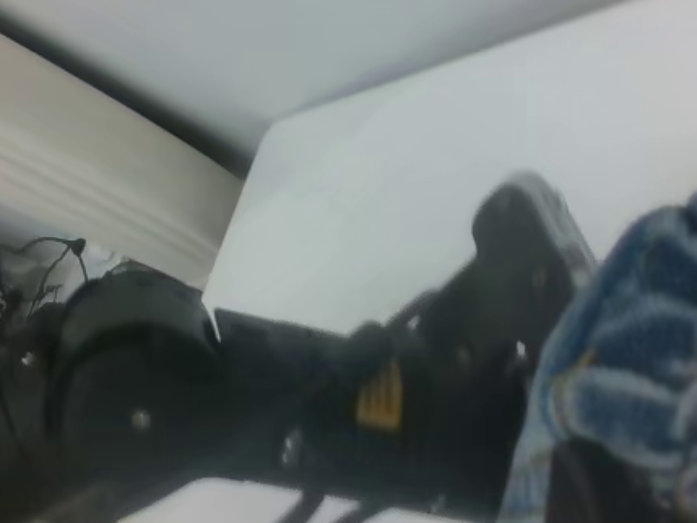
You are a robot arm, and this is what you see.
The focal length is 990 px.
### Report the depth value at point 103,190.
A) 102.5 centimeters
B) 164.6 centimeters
A) 102.5 centimeters

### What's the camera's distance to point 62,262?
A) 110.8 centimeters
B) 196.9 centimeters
B) 196.9 centimeters

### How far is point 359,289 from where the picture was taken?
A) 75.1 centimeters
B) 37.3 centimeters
A) 75.1 centimeters

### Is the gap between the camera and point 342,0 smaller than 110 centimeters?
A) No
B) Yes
B) Yes

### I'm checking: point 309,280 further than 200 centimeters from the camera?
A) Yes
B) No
B) No

